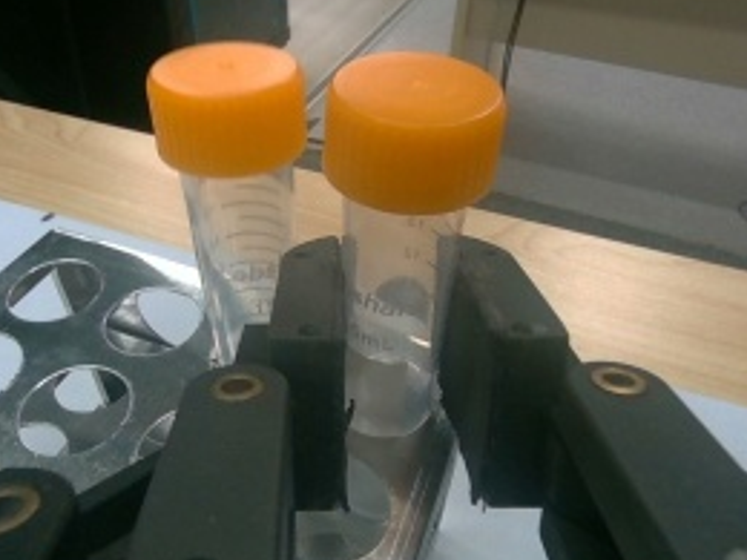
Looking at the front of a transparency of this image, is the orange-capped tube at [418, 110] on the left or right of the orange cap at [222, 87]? right
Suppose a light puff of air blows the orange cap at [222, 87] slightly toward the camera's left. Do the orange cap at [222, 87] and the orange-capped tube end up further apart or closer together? further apart
